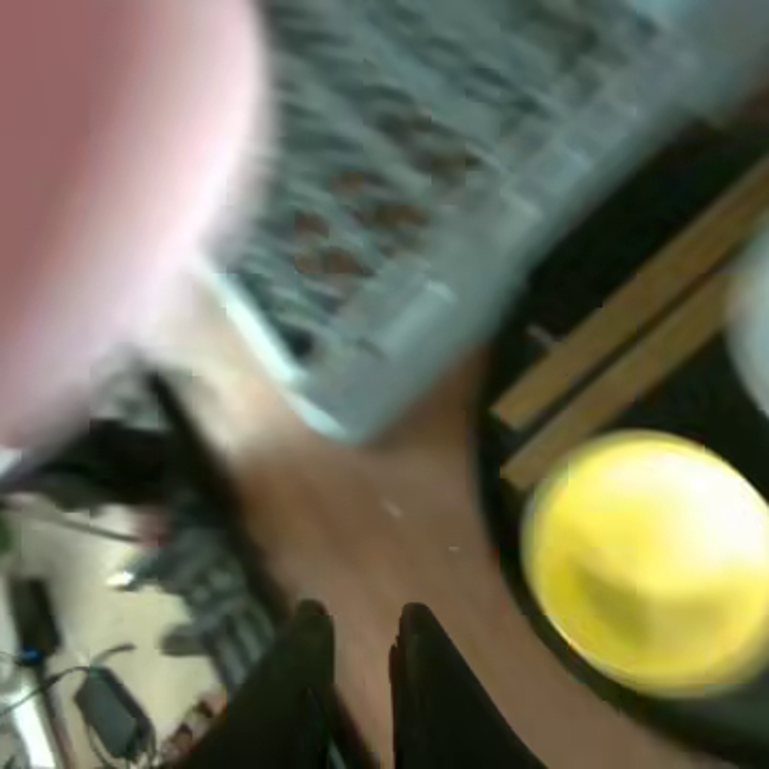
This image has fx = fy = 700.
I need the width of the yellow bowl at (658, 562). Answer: 14.2 cm.
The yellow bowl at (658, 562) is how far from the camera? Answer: 38.1 cm.
